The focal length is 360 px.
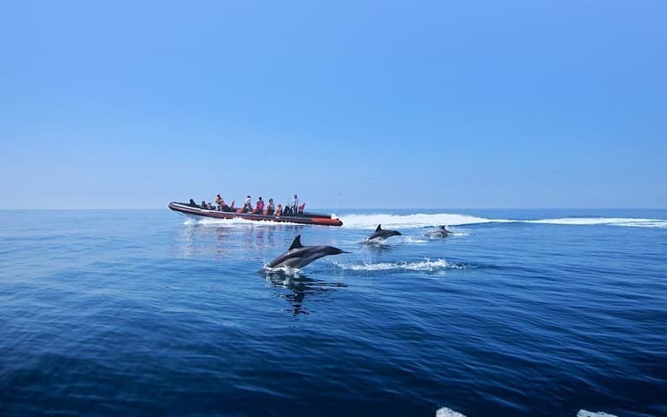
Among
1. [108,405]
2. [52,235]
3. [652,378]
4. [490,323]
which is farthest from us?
[52,235]

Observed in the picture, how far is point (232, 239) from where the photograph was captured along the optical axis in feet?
112

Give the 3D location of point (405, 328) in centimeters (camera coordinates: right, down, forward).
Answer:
(193, 324, 977)

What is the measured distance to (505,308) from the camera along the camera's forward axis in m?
11.9

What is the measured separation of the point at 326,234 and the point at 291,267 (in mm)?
25778

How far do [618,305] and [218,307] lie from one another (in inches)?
541

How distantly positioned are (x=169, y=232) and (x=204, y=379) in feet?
138

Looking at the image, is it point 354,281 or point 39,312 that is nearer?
point 39,312

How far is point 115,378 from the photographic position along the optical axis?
667 centimetres

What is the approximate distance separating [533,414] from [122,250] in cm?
2892

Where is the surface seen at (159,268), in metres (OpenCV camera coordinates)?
(-9.37, 3.20, 19.52)

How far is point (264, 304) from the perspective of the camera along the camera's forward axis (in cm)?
1202

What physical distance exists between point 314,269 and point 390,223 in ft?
165

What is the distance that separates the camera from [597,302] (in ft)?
42.9

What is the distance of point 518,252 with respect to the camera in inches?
1105

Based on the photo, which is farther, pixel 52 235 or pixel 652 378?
pixel 52 235

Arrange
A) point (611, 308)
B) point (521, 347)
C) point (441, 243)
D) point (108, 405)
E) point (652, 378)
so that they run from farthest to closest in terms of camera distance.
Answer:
point (441, 243) > point (611, 308) > point (521, 347) > point (652, 378) > point (108, 405)

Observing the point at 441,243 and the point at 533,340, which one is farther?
the point at 441,243

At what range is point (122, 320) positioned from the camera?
10211 mm

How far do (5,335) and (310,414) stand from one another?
8.38 metres

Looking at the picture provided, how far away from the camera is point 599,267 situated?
21500 millimetres

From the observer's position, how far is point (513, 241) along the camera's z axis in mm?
37562

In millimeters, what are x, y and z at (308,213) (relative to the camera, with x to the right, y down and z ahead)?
(-4086, 789, 59875)
